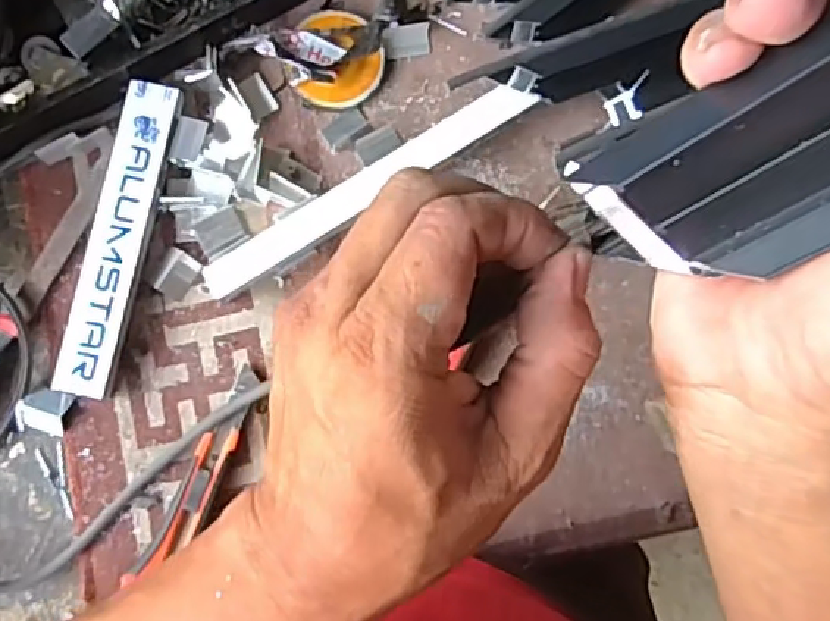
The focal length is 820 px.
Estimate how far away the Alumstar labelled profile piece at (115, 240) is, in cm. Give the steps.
Edge pixels: (158, 83), (76, 399)
Physical size: about 25.3 cm
Apparent size = sqrt((158 - 76)^2 + (399 - 83)^2) = 326 px
Distance from the camera = focal length * physical size / apparent size = 820 * 25.3 / 326 = 63.6 cm
